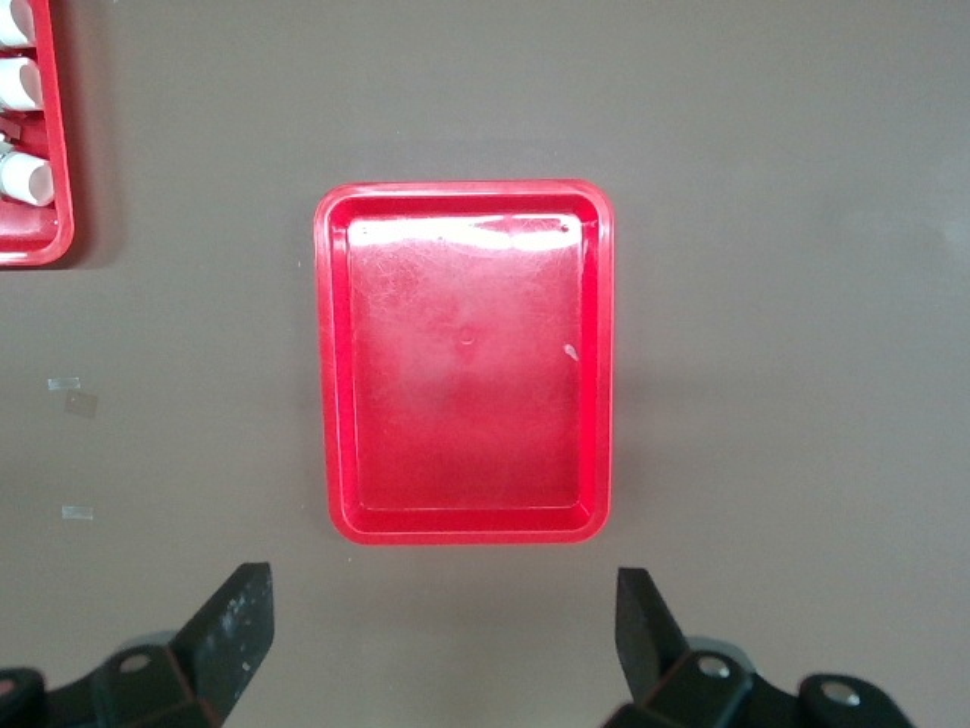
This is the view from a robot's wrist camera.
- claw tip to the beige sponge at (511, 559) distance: can't see any beige sponge
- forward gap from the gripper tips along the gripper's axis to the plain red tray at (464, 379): 0.403 metres
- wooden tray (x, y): not in this picture
